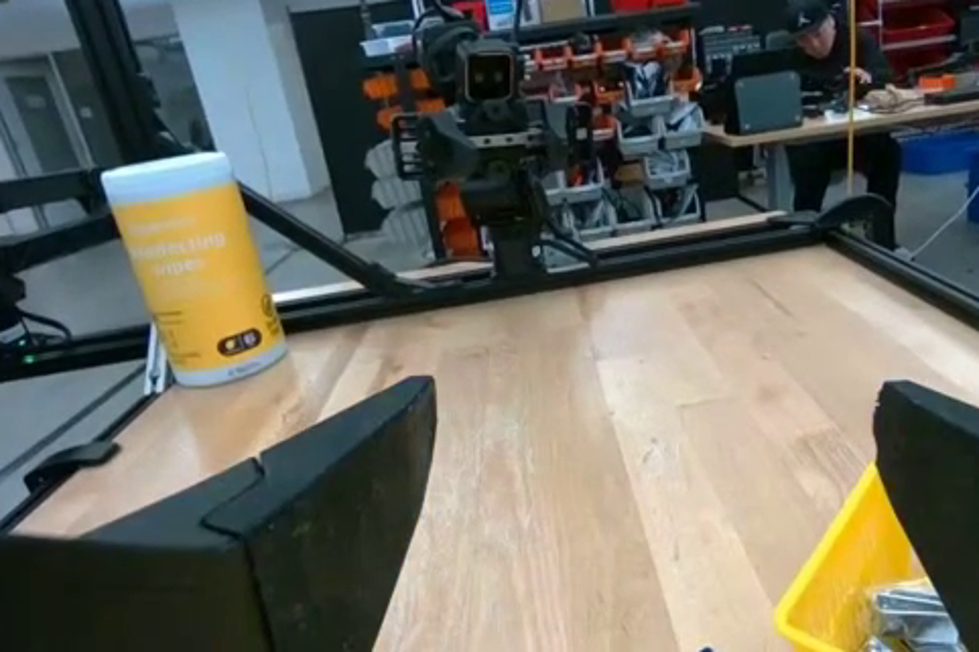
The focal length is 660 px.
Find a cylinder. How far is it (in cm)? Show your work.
Location: (173, 196)
Edge pixels: (162, 161), (235, 379)
Size in pixels = √((235 - 162)² + (379 - 161)²) = 230 px
Real size ≈ 21.1 cm
Distance = focal length · real size / size in pixels = 660 · 21.1 / 230 = 60.5 cm
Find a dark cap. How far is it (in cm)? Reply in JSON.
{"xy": [801, 23], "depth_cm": 237.3}
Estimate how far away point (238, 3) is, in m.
4.871
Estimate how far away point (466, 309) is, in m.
0.750
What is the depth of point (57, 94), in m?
4.721
